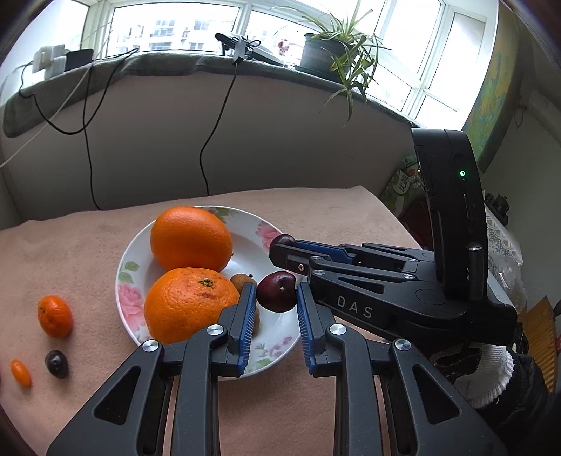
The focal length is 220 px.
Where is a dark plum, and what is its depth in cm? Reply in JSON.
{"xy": [277, 291], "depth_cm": 11.2}
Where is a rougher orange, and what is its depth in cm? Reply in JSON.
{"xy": [191, 305], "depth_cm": 11.7}
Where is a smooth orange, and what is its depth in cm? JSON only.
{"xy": [191, 239], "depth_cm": 16.2}
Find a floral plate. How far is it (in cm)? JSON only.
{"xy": [252, 225], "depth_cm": 23.8}
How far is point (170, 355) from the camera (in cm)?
6.3
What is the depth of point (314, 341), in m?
0.073
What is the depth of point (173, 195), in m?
0.402
